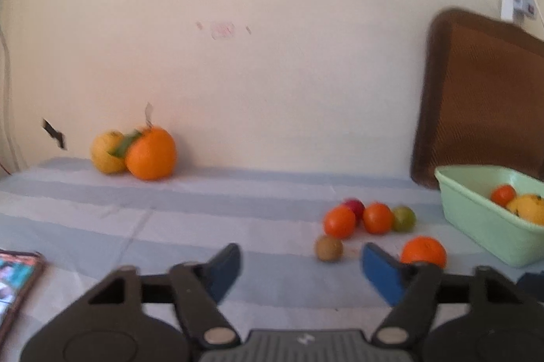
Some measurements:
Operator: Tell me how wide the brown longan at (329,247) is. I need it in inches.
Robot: 1.0 in.
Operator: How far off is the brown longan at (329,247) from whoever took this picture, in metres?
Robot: 0.227 m.
